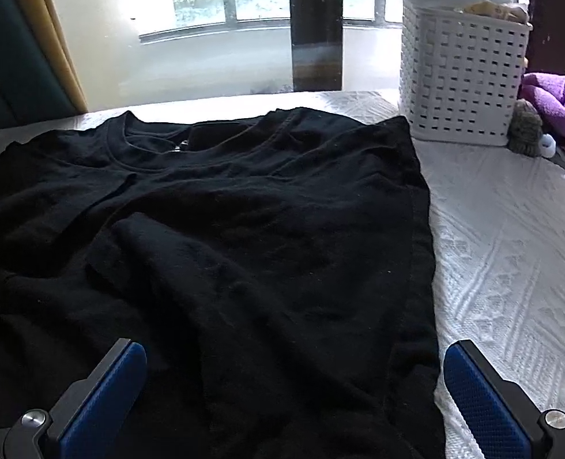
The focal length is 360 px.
- Which one is more distant from the lens: the point at 50,79 or the point at 384,369?
- The point at 50,79, by depth.
- Point to a white textured bedcover.
- 542,274
- Please report the distance between the lens and the point at 313,57. I need it in meters.
- Roughly 0.416 m.
